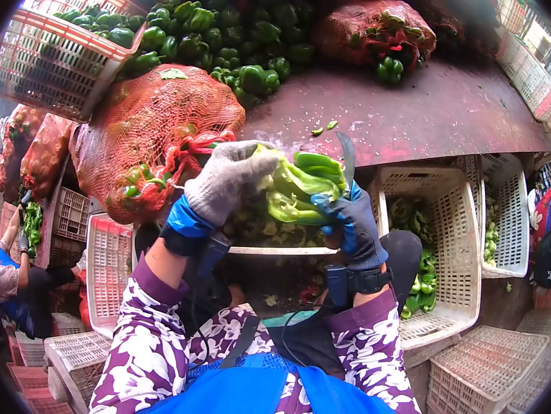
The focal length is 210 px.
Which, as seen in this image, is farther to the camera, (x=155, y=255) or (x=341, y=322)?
(x=341, y=322)

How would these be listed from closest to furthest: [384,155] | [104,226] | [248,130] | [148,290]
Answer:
[148,290] < [384,155] < [248,130] < [104,226]

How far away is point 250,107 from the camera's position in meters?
0.548

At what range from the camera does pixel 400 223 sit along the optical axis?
69.2cm

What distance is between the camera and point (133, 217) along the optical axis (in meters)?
0.357

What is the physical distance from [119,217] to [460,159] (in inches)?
44.88

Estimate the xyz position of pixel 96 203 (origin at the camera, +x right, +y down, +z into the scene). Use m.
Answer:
(-0.668, -0.007, 0.578)

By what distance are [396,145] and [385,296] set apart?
0.375 m

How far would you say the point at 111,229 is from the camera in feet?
2.521

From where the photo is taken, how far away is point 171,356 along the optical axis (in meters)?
0.214

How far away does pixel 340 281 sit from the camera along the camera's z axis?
0.295m

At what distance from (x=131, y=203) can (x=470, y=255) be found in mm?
881

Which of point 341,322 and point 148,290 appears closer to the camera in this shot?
point 148,290

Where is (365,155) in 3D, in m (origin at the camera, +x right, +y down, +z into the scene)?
(0.215, -0.122, 0.467)

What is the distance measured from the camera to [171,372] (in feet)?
0.635

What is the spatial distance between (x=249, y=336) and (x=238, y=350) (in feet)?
0.128

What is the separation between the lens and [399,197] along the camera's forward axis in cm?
71.8

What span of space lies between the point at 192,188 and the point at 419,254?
37.3 cm

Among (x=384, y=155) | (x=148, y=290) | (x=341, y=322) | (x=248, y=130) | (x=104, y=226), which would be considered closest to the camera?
(x=148, y=290)

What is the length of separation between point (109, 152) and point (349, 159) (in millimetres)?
460

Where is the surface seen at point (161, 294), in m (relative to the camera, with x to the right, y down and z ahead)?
(-0.171, 0.132, 0.267)

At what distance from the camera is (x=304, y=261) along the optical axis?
2.583ft
